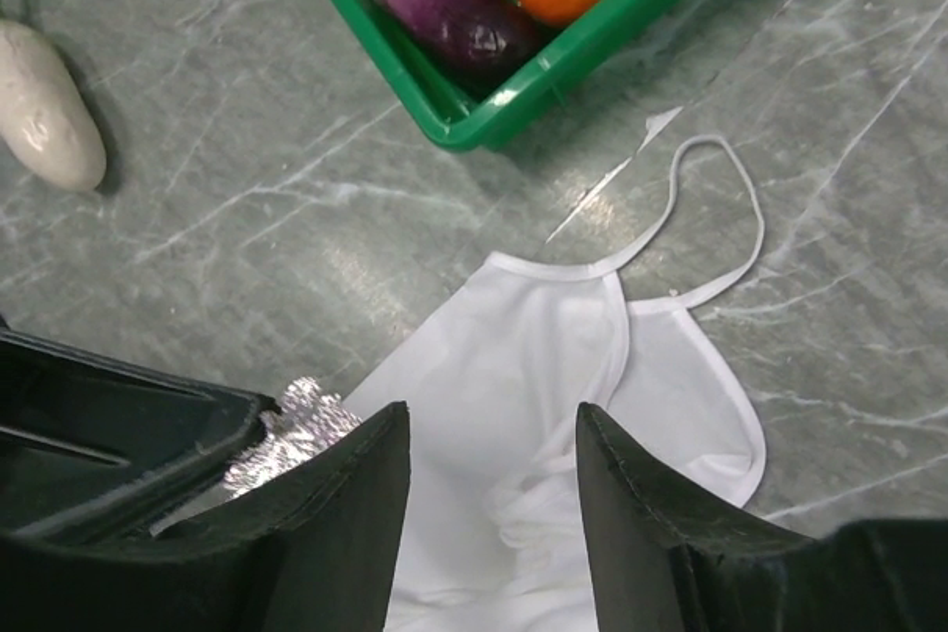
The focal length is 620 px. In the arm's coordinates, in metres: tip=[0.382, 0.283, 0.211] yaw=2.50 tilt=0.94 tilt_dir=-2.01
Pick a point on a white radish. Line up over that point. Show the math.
White radish: pixel (47, 124)
Where the gripper would land: (598, 389)
Gap right in the picture: about -0.345 m
Gap up in the picture: about 0.164 m
Picture right, in the arm's axes = (cos(yaw), sin(yaw)) = (cos(2.50), sin(2.50)) = (-0.801, 0.598)
Picture up, in the arm's axes = (-sin(yaw), cos(yaw)) = (-0.598, -0.801)
Move = gap right * picture right + gap up * picture up = -0.345 * (-0.801, 0.598) + 0.164 * (-0.598, -0.801) = (0.178, -0.338) m
Goal = tip + move = (0.382, 0.283) + (0.178, -0.338) = (0.560, -0.055) m
Distance to move = sqrt(0.178^2 + (-0.338)^2) = 0.382 m
Lined up before moving (within 0.02 m)? 0.382 >= 0.02, so no
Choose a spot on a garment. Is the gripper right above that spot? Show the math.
Garment: pixel (491, 629)
Where the gripper would land: (598, 389)
Gap right in the picture: about -0.054 m
Gap up in the picture: about -0.126 m
Picture right, in the arm's axes = (cos(yaw), sin(yaw)) = (cos(2.50), sin(2.50)) = (-0.801, 0.598)
Picture up, in the arm's axes = (-sin(yaw), cos(yaw)) = (-0.598, -0.801)
Move = gap right * picture right + gap up * picture up = -0.054 * (-0.801, 0.598) + (-0.126) * (-0.598, -0.801) = (0.119, 0.069) m
Goal = tip + move = (0.382, 0.283) + (0.119, 0.069) = (0.501, 0.352) m
Distance to move = sqrt(0.119^2 + 0.069^2) = 0.138 m
Lined up (within 0.02 m)? 0.138 >= 0.02, so no
